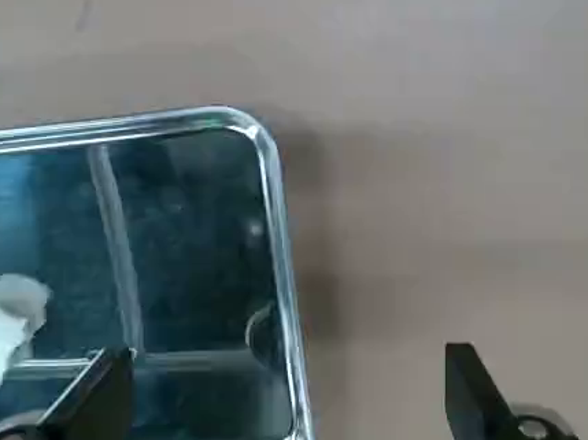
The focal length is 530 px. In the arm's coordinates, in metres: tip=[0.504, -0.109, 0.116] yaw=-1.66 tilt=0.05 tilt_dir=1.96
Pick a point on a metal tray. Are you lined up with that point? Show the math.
Metal tray: pixel (148, 218)
Spot straight below the gripper: (315, 240)
Gap right in the picture ≈ -0.082 m
Gap up in the picture ≈ 0.012 m
Picture right, in the arm's axes = (cos(yaw), sin(yaw)) = (cos(-1.66), sin(-1.66)) = (-0.089, -0.996)
Picture up, in the arm's axes = (-sin(yaw), cos(yaw)) = (0.996, -0.089)
Move = gap right × picture right + gap up × picture up = -0.082 × (-0.089, -0.996) + 0.012 × (0.996, -0.089) = (0.019, 0.081) m
New position = tip + move = (0.504, -0.109) + (0.019, 0.081) = (0.523, -0.028) m
Length of the move = √(0.019² + 0.081²) = 0.083 m
Lined up (within 0.02 m)? 0.083 ≥ 0.02, so no
